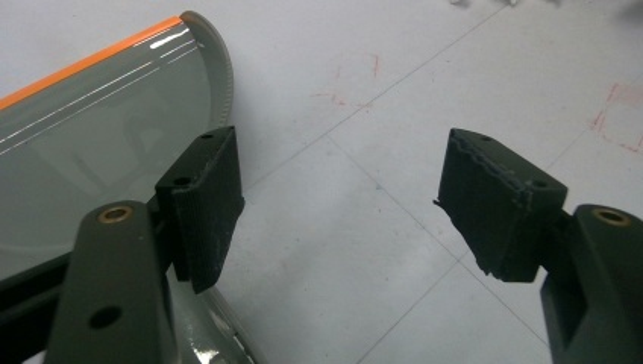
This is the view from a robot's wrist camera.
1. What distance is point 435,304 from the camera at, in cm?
14.0 cm
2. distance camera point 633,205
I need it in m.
0.158 m
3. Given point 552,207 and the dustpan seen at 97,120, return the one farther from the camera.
the dustpan seen at 97,120
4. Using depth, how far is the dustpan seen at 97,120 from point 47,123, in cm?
2.8 cm
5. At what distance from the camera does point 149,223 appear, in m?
0.073 m
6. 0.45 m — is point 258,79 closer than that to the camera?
yes
